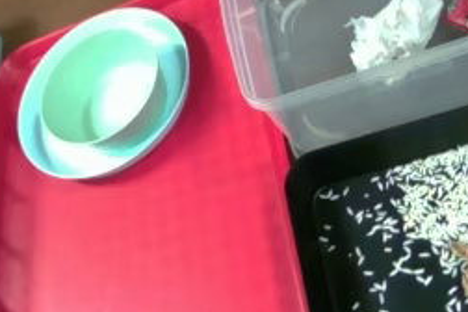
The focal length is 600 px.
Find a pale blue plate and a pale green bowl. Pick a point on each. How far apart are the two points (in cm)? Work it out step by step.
Pale blue plate: at (69, 160), depth ≈ 55.0 cm
Pale green bowl: at (103, 82), depth ≈ 59.1 cm
Difference in the image plane ≈ 7.4 cm
Depth difference = 59.1 - 55.0 = 4.1 cm
Distance = √(difference in the image plane² + depth difference²) = √(7.4² + 4.1²) = 8.5 cm
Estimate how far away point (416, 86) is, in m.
0.385
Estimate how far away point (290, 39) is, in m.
0.532
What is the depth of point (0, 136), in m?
0.608
